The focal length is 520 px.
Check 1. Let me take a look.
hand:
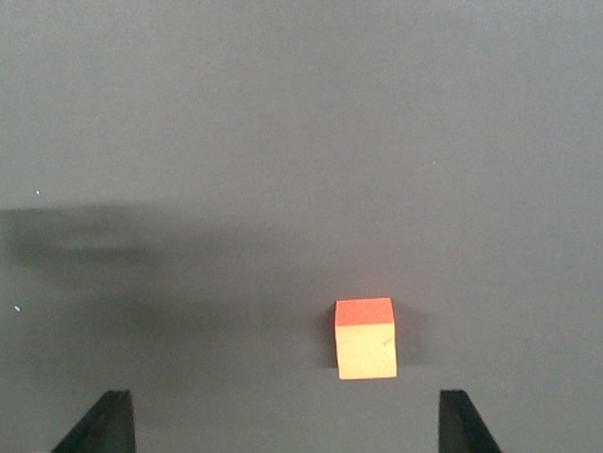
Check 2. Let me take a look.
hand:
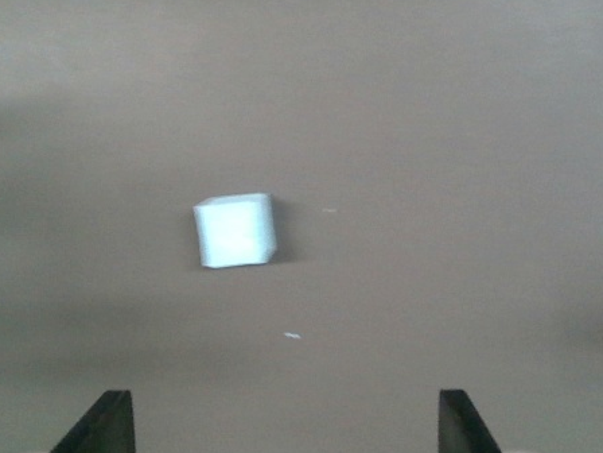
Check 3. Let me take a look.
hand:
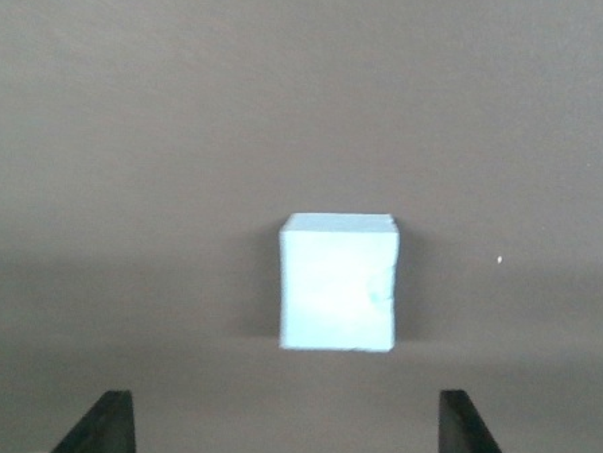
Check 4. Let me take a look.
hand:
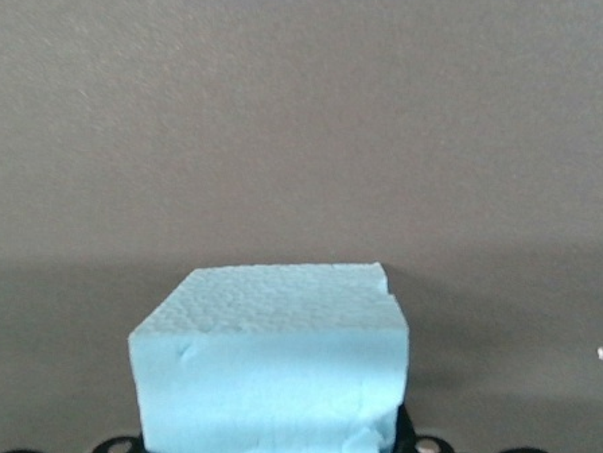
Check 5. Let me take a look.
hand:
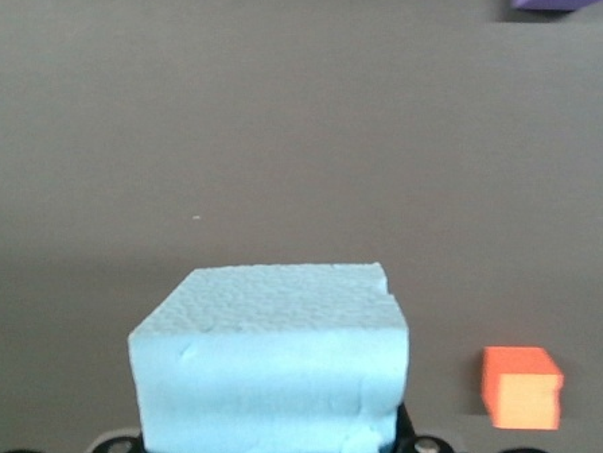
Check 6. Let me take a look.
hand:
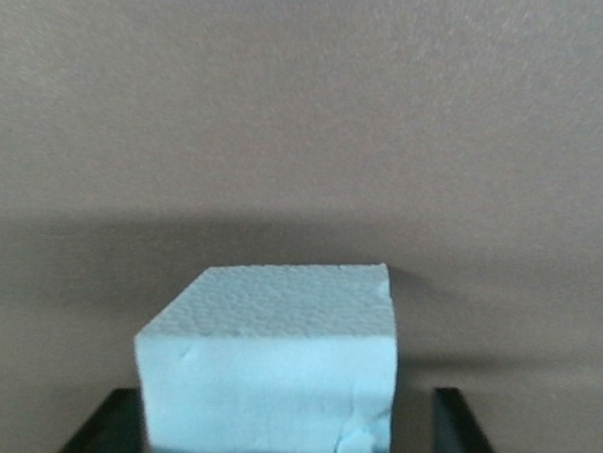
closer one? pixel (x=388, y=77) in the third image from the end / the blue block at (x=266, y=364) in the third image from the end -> blue block at (x=266, y=364) in the third image from the end
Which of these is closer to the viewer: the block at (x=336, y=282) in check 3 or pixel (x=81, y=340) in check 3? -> block at (x=336, y=282) in check 3
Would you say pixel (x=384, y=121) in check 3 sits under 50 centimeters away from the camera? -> Yes
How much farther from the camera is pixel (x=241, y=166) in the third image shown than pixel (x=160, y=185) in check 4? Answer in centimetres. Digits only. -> 14.4
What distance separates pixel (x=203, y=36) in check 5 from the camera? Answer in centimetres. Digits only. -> 53.7
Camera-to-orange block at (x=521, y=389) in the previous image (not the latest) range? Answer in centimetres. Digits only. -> 52.6
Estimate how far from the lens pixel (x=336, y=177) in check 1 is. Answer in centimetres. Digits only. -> 54.8
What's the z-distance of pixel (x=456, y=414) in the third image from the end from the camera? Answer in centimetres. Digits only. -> 17.1
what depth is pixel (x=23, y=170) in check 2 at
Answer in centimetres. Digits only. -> 58.3
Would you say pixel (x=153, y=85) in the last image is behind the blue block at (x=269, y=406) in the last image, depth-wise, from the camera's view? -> Yes
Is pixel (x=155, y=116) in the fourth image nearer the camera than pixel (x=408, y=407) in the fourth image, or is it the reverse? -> pixel (x=408, y=407) in the fourth image
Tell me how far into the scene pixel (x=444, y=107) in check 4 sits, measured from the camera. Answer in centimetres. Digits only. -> 15.9
